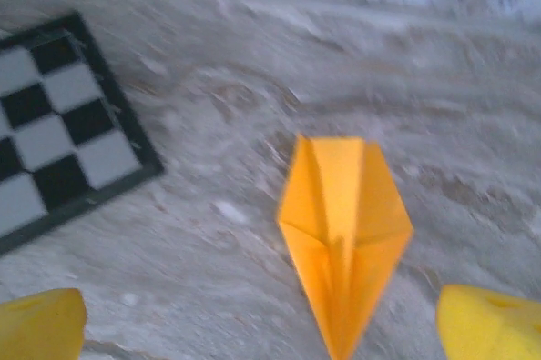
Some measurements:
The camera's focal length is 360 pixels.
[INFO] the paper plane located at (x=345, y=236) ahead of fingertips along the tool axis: 17.8 centimetres
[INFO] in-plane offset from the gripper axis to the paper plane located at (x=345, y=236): right 7.3 centimetres; down 10.5 centimetres
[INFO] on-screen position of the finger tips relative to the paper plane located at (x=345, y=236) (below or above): below
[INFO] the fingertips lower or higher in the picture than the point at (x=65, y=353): higher
